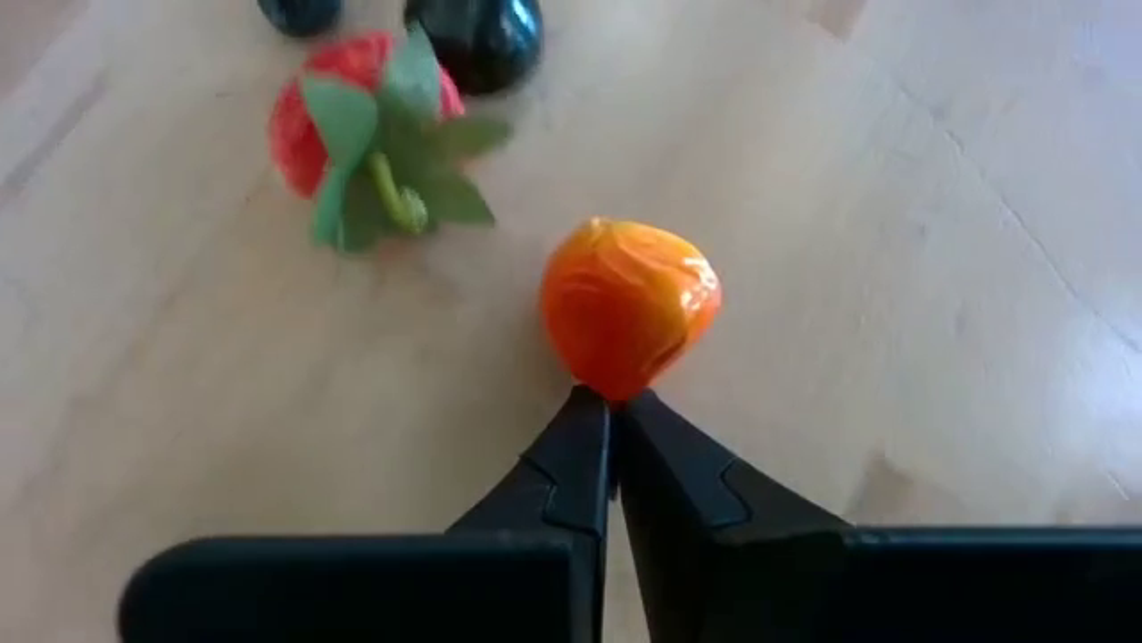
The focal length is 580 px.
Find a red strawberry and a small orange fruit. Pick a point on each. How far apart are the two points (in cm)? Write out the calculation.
Red strawberry: pixel (357, 133), depth ≈ 8.4 cm
Small orange fruit: pixel (628, 306), depth ≈ 9.3 cm
Difference in the image plane ≈ 4.7 cm
Depth difference = 9.3 - 8.4 = 0.9 cm
Straight-line distance = sqrt(difference in the image plane^2 + depth difference^2) = sqrt(4.7^2 + 0.9^2) = 4.8 cm
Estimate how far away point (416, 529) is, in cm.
10.5
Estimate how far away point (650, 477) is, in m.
0.078
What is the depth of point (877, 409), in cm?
12.1
